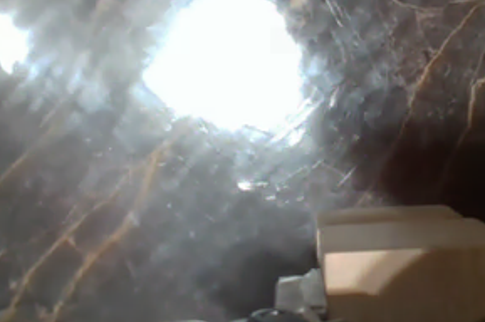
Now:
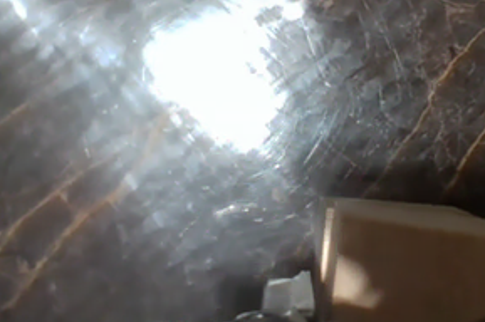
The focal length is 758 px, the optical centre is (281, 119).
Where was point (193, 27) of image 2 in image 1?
[174, 62]
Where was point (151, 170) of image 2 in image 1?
[151, 205]
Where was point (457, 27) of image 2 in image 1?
[428, 31]
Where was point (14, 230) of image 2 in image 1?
[28, 278]
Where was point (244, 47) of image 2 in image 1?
[225, 76]
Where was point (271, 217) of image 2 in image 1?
[270, 236]
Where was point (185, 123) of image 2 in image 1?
[178, 155]
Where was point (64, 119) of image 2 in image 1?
[62, 167]
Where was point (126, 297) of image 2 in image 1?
out of view
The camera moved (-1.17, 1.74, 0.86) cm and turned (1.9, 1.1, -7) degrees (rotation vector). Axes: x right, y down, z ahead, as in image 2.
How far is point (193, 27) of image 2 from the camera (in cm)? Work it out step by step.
Same point in image 1: (174, 62)
Lens distortion: small
Corrected for the turn = (174, 62) rotated by (-1.9, -1.1, 7) degrees = (166, 74)
Shift in y = 74 - 27 = 47 px
Pixels from centre = 74 - 119 = -45 px
Depth = (focal length · move down - pixels from centre · move ahead) / shift = (758 · 1.74 - (-45) · 0.86) / 47 = (1318.92 - (-38.7)) / 47 = 1357.62 / 47 = 28.9 cm
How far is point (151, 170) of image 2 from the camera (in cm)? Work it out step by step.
Same point in image 1: (151, 205)
Lens distortion: small
Corrected for the turn = (151, 205) rotated by (-1.9, -1.1, 7) degrees = (124, 213)
Shift in y = 213 - 170 = 43 px
Pixels from centre = 213 - 119 = 94 px
Depth = (focal length · move down - pixels from centre · move ahead) / shift = (758 · 1.74 - 94 · 0.86) / 43 = (1318.92 - 80.84) / 43 = 1238.08 / 43 = 28.8 cm
